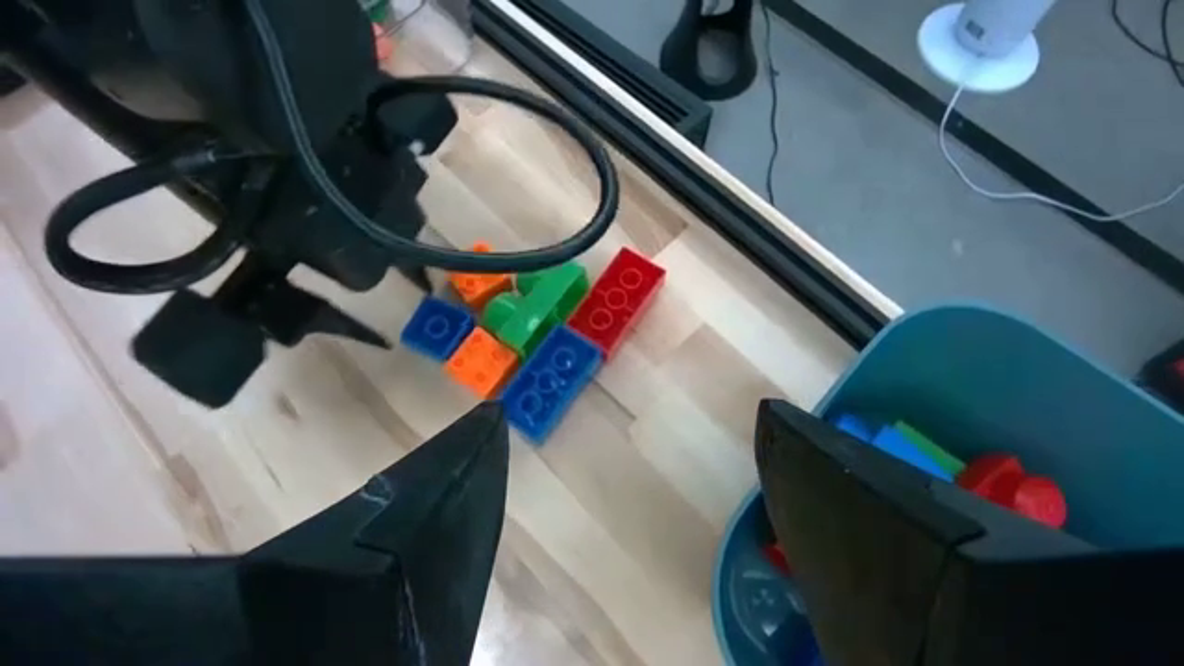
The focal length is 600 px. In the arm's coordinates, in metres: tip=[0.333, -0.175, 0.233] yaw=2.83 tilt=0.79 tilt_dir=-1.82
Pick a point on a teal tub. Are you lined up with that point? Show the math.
Teal tub: at (1036, 396)
Going straight down, the gripper lands at: (637, 544)
Error right in the picture ≈ 0.176 m
Error up in the picture ≈ 0.053 m
Picture right, in the arm's axes = (cos(yaw), sin(yaw)) = (cos(2.83), sin(2.83)) = (-0.952, 0.307)
Picture up, in the arm's axes = (-sin(yaw), cos(yaw)) = (-0.307, -0.952)
Move = error right * picture right + error up * picture up = 0.176 * (-0.952, 0.307) + 0.053 * (-0.307, -0.952) = (-0.184, 0.004) m
Goal = tip + move = (0.333, -0.175) + (-0.184, 0.004) = (0.149, -0.171) m
Length of the move = sqrt((-0.184)^2 + 0.004^2) = 0.184 m
Lined up (within 0.02 m)? 0.184 >= 0.02, so no
